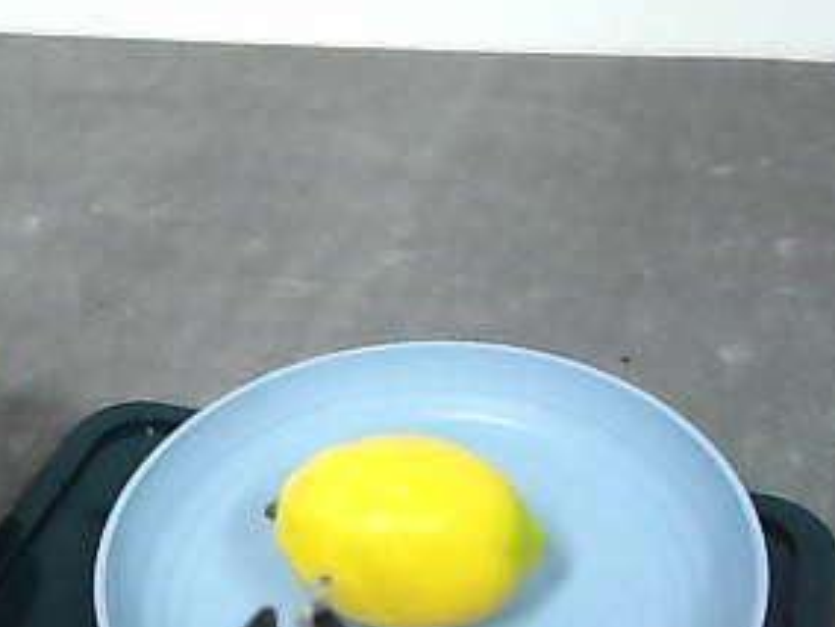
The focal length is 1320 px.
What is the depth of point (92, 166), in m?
0.687
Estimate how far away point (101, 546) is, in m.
0.406
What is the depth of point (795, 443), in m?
0.461
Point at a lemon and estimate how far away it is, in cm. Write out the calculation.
Position in the image: (407, 531)
Endpoints: (324, 448), (490, 614)
Apparent size = √((490 - 324)² + (614 - 448)²) = 235 px
Real size ≈ 6.7 cm
Depth = focal length · real size / apparent size = 1320 · 6.7 / 235 = 37.6 cm
